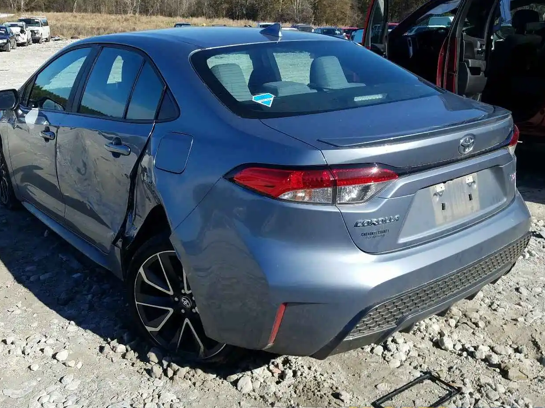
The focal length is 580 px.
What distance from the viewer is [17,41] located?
120 feet

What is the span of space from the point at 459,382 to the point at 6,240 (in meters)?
3.56

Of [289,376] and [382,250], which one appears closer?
[382,250]

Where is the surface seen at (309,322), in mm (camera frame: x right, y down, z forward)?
(145, 466, 2304)

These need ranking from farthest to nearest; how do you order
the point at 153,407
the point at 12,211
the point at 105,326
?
1. the point at 12,211
2. the point at 105,326
3. the point at 153,407

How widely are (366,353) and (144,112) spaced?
5.52ft

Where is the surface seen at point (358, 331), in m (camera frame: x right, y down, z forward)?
(0.34, 0.51, 2.35)

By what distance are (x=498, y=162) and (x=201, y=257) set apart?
145cm

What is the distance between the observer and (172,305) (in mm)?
2856

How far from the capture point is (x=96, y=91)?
136 inches

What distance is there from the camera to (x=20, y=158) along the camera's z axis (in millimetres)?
4521

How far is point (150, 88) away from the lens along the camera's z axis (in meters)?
3.01

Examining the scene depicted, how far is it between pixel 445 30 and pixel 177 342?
16.8 ft

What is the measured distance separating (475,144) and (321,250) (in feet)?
2.92

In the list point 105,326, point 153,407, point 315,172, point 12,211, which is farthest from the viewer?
point 12,211

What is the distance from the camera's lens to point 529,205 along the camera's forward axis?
5.30 metres

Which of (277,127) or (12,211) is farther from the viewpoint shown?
(12,211)

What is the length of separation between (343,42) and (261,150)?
1.64 m

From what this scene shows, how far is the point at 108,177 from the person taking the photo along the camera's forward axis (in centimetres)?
318

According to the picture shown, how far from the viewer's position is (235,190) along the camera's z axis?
7.64 feet

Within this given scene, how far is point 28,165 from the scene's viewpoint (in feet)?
14.3

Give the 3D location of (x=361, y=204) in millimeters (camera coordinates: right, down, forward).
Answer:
(338, 0, 2234)

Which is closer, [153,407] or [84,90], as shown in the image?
[153,407]
